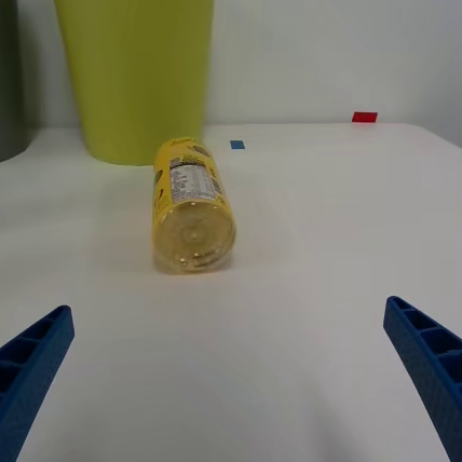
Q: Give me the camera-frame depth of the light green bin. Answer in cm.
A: 47 centimeters.
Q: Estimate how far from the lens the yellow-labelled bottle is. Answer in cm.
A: 31 centimeters.
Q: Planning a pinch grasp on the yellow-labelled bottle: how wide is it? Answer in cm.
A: 6 centimeters.
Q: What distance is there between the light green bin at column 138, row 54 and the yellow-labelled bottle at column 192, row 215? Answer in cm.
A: 25 centimeters.
